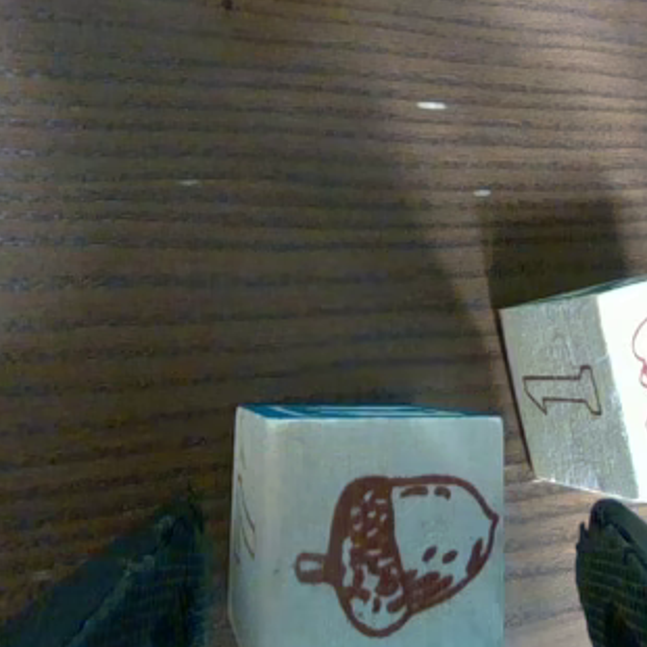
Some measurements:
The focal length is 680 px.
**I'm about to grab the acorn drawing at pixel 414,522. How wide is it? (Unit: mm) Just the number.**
19

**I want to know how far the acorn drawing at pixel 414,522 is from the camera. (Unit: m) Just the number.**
0.079

